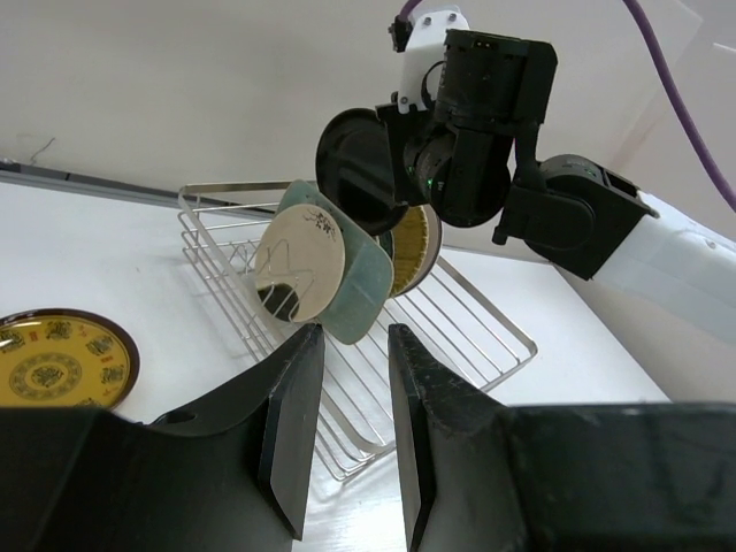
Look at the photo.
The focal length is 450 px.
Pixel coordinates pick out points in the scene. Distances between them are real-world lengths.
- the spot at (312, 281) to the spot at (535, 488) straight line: 53 centimeters
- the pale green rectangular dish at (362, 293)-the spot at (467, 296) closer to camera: the pale green rectangular dish at (362, 293)
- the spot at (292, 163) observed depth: 74 centimeters
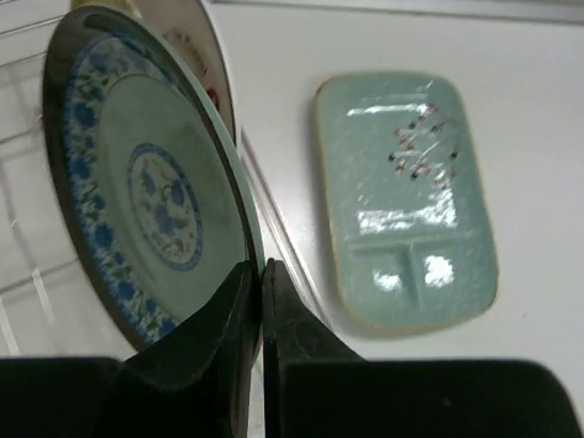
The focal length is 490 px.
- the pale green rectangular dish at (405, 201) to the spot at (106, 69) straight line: 28 centimeters
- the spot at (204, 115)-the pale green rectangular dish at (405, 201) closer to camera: the spot at (204, 115)
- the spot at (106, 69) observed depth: 19 centimeters
